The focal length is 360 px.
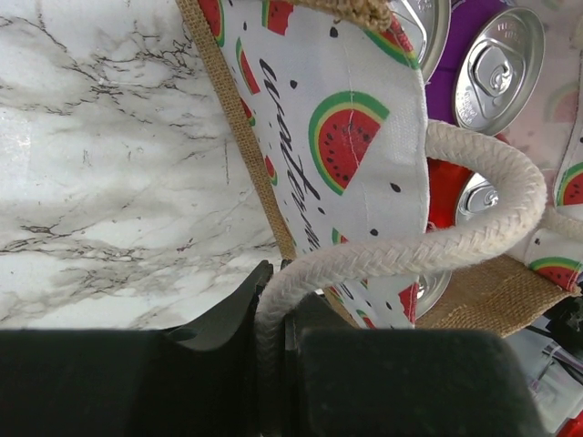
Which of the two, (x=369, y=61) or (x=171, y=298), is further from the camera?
(x=171, y=298)

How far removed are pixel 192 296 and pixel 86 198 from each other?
11.0 centimetres

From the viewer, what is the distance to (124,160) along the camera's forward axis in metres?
0.211

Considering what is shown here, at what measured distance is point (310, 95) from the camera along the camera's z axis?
0.405 ft

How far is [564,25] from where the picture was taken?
15.1cm

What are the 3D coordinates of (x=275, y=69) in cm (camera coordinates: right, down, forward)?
(-0.7, -5.9, 13.6)

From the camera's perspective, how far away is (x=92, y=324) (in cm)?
25.5

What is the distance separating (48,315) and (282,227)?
0.173 metres

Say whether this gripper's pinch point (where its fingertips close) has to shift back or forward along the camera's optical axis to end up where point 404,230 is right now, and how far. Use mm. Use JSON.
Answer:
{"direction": "back", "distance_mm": 25}

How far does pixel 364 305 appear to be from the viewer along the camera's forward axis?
0.622 feet

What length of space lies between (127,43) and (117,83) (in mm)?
21

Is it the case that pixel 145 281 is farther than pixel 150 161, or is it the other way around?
pixel 145 281

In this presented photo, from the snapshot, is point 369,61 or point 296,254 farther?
point 296,254

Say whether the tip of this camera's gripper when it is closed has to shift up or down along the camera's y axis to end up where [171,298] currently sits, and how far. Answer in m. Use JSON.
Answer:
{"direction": "down", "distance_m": 0.039}

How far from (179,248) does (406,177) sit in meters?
0.190

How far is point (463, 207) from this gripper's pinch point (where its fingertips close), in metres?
0.106

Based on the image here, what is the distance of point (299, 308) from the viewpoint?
0.091m

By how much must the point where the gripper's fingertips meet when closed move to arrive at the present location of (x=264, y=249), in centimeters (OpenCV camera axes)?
(-1.7, 0.3, 14.3)

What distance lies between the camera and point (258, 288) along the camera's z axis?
0.352 feet

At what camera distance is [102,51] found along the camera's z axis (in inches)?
7.13

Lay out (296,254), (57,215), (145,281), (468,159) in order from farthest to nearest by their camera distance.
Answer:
(296,254), (145,281), (57,215), (468,159)

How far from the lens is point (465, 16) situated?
0.140m

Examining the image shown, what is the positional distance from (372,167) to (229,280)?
201 mm

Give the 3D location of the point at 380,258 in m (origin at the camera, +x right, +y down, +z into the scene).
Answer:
(0.019, 0.008, 0.078)

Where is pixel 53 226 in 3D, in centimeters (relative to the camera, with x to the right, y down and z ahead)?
(-14.4, 0.2, 21.1)

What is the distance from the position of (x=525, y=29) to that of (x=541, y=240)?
127mm

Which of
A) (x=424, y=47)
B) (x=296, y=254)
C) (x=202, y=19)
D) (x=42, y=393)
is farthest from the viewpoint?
(x=296, y=254)
